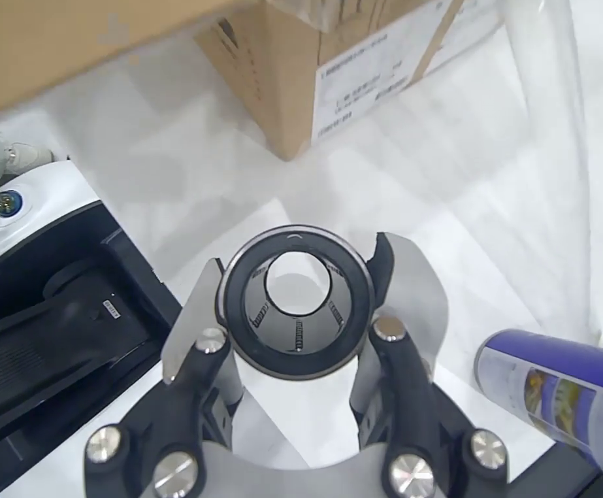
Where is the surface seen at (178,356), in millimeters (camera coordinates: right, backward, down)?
(-37, -89, 31)

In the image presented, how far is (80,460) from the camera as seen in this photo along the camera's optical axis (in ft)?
1.517

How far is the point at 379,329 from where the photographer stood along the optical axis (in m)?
0.088

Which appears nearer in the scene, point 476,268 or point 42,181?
point 476,268

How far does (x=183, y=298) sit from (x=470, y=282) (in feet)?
0.799

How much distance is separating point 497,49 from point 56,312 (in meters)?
0.766

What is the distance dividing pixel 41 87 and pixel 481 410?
13.06 inches

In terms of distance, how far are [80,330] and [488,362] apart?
2.172 ft

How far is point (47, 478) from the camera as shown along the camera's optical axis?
1.482ft

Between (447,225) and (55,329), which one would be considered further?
(55,329)

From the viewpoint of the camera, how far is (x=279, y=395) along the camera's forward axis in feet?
0.832

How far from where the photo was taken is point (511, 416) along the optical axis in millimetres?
245

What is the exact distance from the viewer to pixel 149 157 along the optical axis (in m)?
0.279

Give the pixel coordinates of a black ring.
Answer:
[238, 327]

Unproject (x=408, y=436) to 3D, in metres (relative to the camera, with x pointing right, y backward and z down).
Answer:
(0.023, -0.063, 0.040)

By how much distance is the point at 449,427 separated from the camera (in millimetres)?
70

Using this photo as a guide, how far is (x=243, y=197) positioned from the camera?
0.274 m
